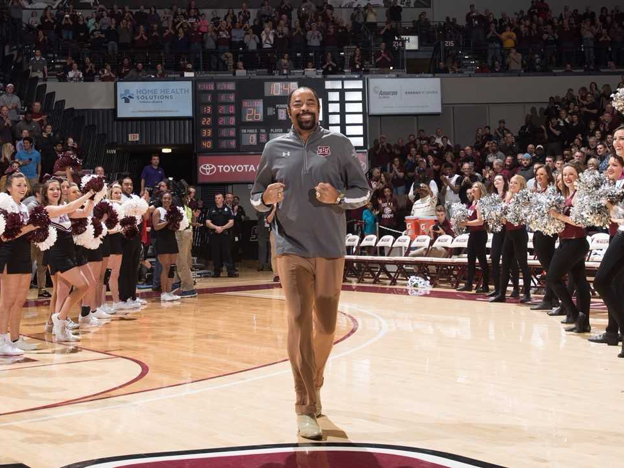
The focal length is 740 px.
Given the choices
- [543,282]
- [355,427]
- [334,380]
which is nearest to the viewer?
[355,427]

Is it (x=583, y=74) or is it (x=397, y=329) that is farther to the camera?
(x=583, y=74)

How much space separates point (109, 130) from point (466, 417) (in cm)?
1720

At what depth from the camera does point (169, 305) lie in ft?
36.1

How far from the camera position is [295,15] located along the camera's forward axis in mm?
24361

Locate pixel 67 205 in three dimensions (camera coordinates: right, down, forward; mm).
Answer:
(-2307, -273, 7028)

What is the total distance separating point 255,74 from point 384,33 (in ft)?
14.4

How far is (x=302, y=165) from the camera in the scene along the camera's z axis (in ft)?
13.6

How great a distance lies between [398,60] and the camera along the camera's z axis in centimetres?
2109

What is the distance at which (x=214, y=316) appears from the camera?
31.4ft

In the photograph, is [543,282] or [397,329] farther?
[543,282]

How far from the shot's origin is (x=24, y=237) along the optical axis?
6.66 m

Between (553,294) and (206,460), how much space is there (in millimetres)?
6764

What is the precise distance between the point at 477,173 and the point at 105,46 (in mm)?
11233

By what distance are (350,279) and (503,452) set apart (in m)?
11.4

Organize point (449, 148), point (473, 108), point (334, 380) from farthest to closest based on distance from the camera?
point (473, 108) > point (449, 148) > point (334, 380)

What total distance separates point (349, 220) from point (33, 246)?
7.03m

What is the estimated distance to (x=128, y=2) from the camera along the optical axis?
24.9 m

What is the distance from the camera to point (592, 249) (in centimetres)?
1058

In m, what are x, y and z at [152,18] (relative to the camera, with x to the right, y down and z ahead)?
(-4.80, -6.49, 22.49)

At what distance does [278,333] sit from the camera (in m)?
7.98

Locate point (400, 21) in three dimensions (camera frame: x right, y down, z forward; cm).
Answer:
(275, -662, 2320)

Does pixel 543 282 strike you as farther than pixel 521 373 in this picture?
Yes
